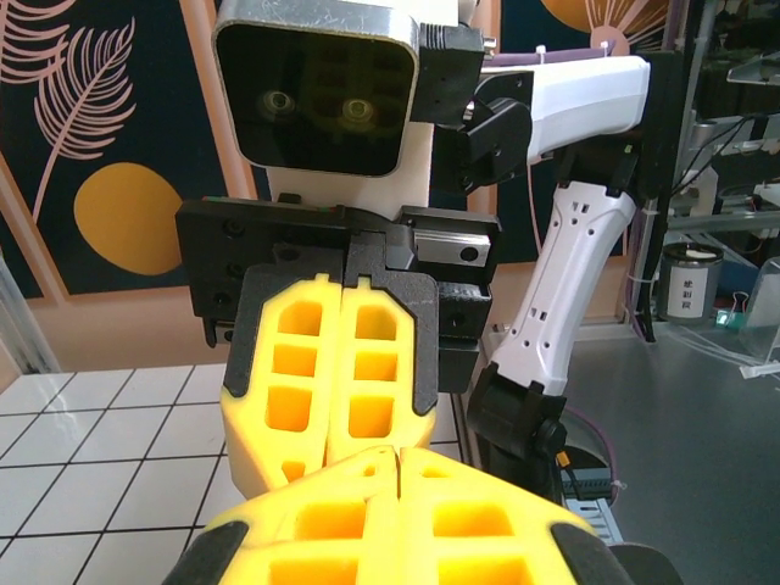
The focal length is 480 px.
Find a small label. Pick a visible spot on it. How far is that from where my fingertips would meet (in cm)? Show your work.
Where the fingertips would meet: pixel (394, 470), depth ≈ 9.4 cm
Small label: pixel (686, 280), depth ≈ 71.3 cm
Forward = object depth − fingertip depth = 71.3 − 9.4 = 61.9 cm
Right of the fingertips ≈ 44.5 cm
Down from the fingertips ≈ -5.6 cm
Distance = √(forward² + right² + down²) = √(61.9² + 44.5² + (-5.6)²) = 76.4 cm
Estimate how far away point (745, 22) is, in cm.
56.1
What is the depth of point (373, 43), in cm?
9.9
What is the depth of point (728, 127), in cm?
61.8
